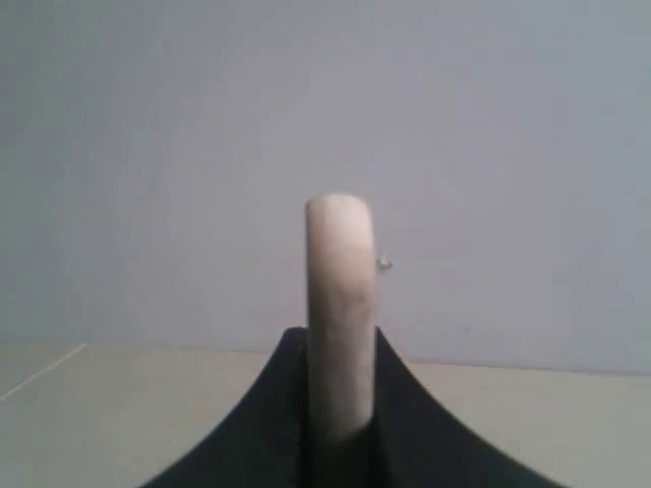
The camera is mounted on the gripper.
closer to viewer point <409, 467> vs point <281, 80> = Point <409, 467>.
distance between point <100, 329> and point <281, 80> = 510 millimetres.
measured depth of point <390, 431> = 75 millimetres.
distance camera to point <101, 465> = 514 millimetres.
